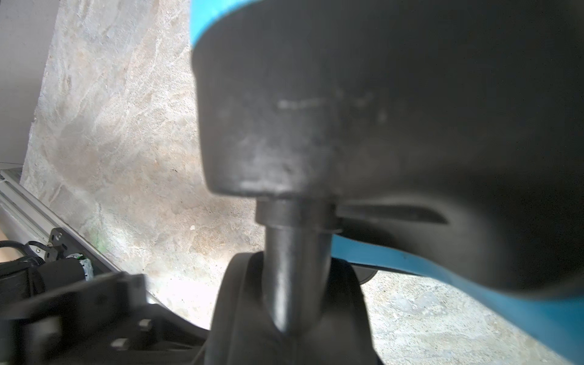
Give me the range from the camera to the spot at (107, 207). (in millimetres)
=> roughly 361 mm
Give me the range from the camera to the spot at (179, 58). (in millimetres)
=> roughly 305 mm
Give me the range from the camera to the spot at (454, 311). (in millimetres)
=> roughly 211 mm
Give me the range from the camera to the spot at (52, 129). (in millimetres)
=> roughly 402 mm
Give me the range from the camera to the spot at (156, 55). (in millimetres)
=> roughly 318 mm
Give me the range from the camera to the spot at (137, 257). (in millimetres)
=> roughly 343 mm
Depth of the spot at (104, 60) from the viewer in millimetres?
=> roughly 354 mm
